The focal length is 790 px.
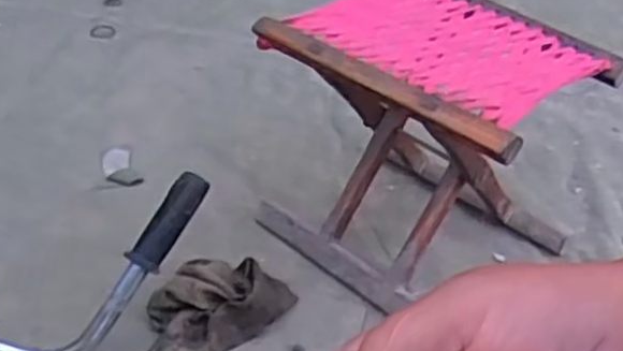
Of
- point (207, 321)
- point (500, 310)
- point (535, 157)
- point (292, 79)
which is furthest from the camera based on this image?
point (292, 79)

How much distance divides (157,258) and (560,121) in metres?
0.701

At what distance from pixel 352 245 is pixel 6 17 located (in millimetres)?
844

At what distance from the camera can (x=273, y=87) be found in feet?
4.269

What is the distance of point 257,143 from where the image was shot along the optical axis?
1185 mm

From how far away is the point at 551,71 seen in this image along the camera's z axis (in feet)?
2.597

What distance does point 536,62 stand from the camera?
2.639 ft

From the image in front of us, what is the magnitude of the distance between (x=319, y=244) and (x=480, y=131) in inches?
13.56

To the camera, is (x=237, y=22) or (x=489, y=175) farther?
(x=237, y=22)

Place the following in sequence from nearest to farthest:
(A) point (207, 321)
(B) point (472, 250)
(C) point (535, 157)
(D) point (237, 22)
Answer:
(A) point (207, 321) < (B) point (472, 250) < (C) point (535, 157) < (D) point (237, 22)

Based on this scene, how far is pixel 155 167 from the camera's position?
1.111 meters

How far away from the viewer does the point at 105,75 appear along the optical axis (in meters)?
1.290

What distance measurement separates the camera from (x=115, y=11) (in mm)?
1486

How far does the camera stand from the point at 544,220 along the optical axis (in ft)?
3.355

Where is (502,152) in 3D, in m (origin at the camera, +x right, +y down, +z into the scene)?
(0.171, -0.020, 0.698)

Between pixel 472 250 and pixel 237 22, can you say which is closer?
pixel 472 250

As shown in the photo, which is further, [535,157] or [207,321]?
[535,157]

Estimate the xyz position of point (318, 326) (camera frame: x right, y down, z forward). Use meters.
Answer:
(0.008, 0.173, 0.899)

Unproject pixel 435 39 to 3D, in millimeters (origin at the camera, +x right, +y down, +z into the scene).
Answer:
(134, -148, 843)

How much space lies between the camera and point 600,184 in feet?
3.670

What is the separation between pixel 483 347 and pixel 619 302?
4.9cm

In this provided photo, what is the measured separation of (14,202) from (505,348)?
2.955 feet

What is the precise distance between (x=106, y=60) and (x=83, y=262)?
1.560 ft
